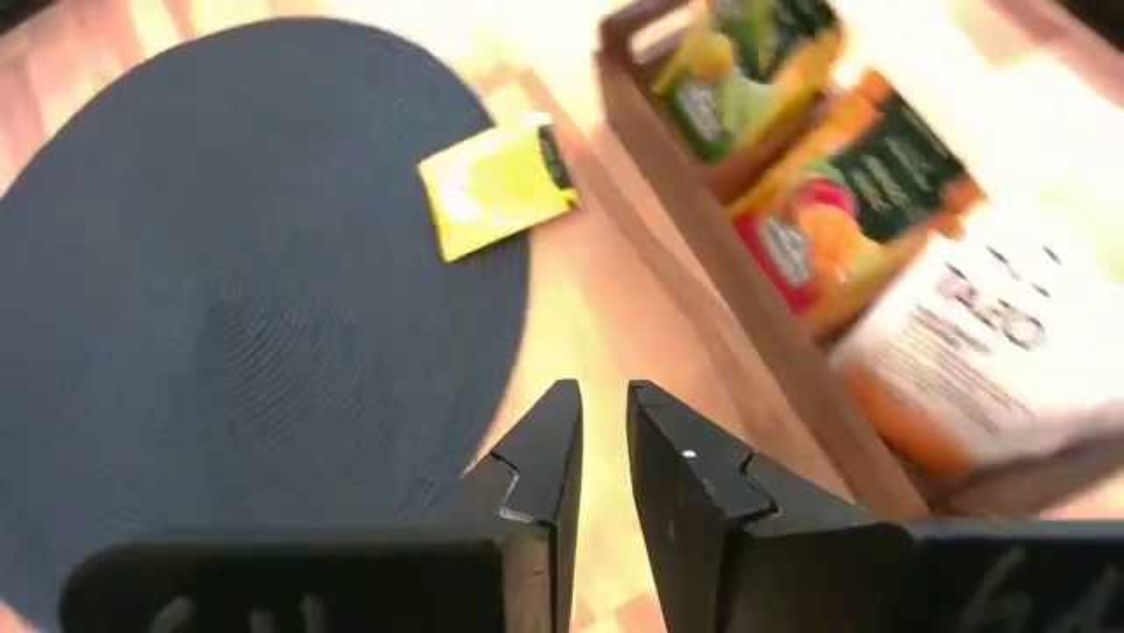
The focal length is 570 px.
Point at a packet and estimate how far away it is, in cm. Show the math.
Location: (497, 178)
Edge pixels: (432, 211), (561, 155)
Size in the image = √((561 − 432)² + (211 − 155)²) = 141 px
Real size ≈ 7.5 cm
Distance = focal length × real size ÷ size in the image = 570 × 7.5 ÷ 141 = 30.3 cm
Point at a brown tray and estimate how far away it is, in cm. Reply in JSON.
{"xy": [685, 181], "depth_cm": 25.0}
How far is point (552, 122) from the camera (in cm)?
31.8
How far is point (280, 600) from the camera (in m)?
0.034
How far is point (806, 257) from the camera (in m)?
0.244
